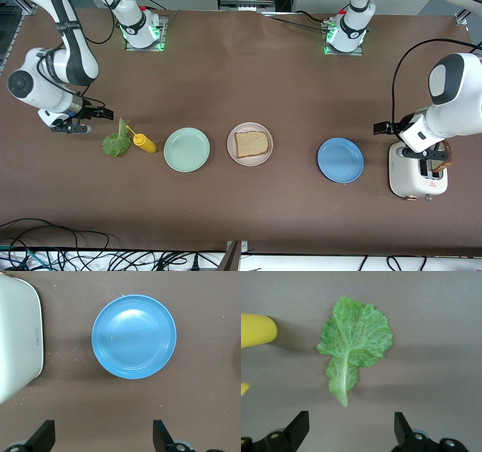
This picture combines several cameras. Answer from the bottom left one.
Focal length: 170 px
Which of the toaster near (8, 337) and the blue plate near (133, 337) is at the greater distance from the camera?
The blue plate, by depth.
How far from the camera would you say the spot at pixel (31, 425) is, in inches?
Somewhere near 18.4in.
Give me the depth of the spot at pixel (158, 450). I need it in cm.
Looks like 13.3cm.
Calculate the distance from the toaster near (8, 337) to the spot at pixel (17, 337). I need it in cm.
It's about 2.4cm.
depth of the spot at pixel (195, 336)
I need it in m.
Depth: 0.426m.
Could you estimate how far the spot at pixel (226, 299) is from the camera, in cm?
About 40.5cm.
